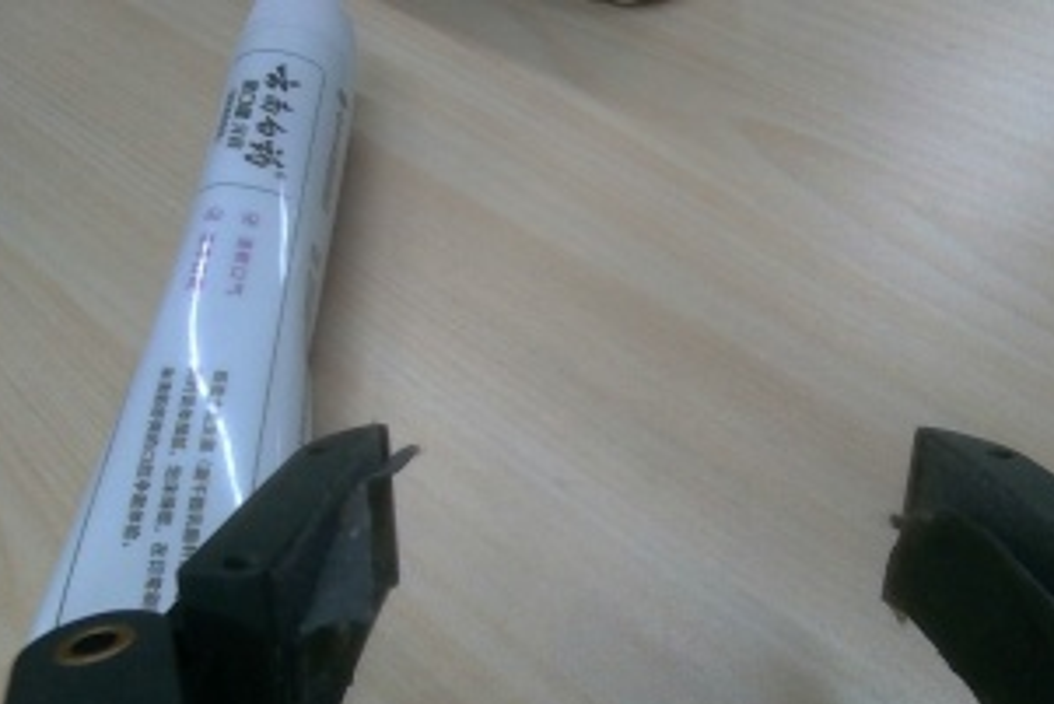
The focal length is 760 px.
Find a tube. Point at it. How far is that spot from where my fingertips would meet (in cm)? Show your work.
Where the fingertips would meet: at (636, 464), depth ≈ 11.2 cm
Tube: at (215, 415), depth ≈ 13.1 cm
Ahead = object depth - fingertip depth = 13.1 - 11.2 = 1.9 cm
Right of the fingertips ≈ -7.1 cm
Down from the fingertips ≈ -0.7 cm
Straight-line distance = √(ahead² + right² + down²) = √(1.9² + (-7.1)² + (-0.7)²) = 7.4 cm
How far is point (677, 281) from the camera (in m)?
0.176
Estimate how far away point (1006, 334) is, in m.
0.166
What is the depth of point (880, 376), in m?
0.161
